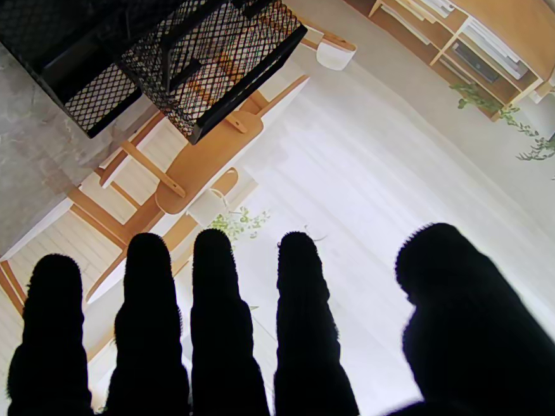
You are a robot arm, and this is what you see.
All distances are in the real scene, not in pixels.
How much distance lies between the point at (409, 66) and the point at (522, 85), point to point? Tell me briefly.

Around 6 inches, point to point.

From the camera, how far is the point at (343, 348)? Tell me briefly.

Roughly 17 inches from the viewpoint.

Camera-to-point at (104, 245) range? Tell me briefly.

17 inches.

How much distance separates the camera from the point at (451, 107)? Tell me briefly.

20 inches.

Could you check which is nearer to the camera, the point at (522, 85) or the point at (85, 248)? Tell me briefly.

The point at (85, 248).

